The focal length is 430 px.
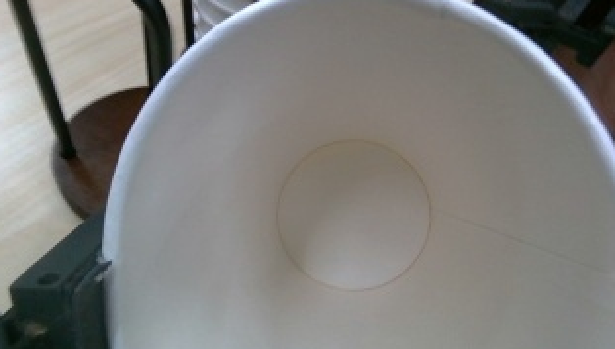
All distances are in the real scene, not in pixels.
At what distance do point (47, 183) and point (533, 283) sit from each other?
22.4cm

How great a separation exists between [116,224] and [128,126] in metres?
0.19

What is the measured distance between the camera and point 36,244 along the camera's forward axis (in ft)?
0.63

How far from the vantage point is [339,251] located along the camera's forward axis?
0.13 m

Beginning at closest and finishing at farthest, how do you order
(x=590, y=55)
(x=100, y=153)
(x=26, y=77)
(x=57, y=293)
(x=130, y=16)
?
(x=57, y=293) → (x=100, y=153) → (x=590, y=55) → (x=26, y=77) → (x=130, y=16)

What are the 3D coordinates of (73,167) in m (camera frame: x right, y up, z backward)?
(-0.118, 0.003, -0.210)

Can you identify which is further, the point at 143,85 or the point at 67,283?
the point at 143,85

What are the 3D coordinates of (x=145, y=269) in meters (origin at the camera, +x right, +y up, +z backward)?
(-0.028, -0.017, -0.073)

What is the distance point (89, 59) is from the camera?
0.939ft

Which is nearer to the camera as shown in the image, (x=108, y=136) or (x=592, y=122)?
(x=592, y=122)

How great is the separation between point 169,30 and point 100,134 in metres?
0.12

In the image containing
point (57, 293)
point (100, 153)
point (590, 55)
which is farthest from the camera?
point (590, 55)

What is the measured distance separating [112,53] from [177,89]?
0.27m

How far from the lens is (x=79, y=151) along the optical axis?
21.7 centimetres

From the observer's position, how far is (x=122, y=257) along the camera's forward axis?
0.07m

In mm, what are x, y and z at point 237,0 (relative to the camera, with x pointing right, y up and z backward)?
(-37, 90, -223)

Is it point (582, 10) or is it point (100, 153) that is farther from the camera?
point (582, 10)

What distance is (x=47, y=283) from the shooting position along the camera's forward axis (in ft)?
0.20

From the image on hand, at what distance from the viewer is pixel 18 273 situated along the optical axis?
0.18 metres

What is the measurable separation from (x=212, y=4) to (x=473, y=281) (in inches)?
8.02

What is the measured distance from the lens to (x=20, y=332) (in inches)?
2.33

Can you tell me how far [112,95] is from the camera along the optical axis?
24.9cm
